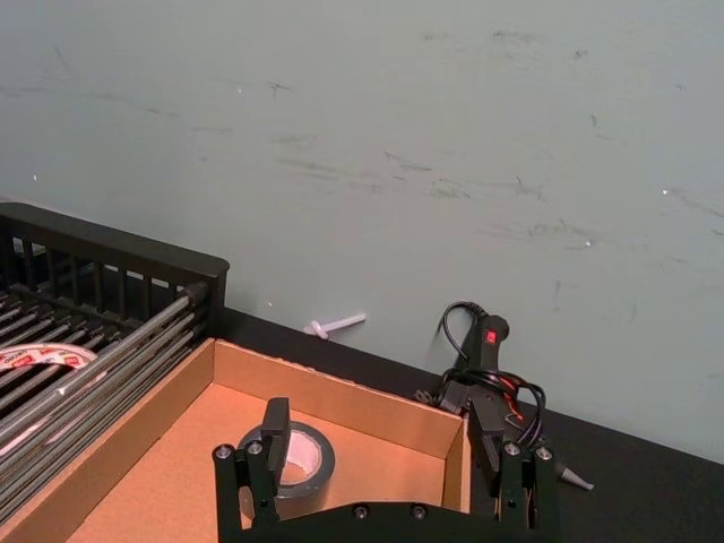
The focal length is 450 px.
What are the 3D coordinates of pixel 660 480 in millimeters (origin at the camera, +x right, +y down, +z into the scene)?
(231, 158, 345)

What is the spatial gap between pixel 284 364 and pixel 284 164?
178 millimetres

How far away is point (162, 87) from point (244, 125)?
8.7cm

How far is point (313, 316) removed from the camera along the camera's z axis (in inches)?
17.55

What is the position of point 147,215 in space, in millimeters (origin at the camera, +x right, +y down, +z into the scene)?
(-225, -65, 458)

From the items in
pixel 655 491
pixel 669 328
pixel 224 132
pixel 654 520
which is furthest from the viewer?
pixel 224 132

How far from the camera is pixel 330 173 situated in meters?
0.39

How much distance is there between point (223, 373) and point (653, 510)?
33.1cm

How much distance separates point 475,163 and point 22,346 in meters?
0.36

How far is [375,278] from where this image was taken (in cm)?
41.2

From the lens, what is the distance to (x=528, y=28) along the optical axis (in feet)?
1.02

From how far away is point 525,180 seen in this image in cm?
34.6

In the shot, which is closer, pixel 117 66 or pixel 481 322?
pixel 481 322

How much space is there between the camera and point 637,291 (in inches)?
13.93

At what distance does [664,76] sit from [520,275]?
17.0 centimetres

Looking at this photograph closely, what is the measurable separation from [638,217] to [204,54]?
14.87 inches

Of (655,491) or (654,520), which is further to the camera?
(655,491)

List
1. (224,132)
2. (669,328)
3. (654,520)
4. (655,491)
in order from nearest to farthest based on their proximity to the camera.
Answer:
(654,520), (655,491), (669,328), (224,132)

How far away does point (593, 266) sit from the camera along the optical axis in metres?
0.36

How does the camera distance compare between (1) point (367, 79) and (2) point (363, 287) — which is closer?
(1) point (367, 79)

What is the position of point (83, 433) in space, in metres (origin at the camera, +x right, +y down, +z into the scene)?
(-0.151, 0.084, 0.237)

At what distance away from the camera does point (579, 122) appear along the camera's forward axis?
0.32 m

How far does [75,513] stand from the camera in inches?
9.01
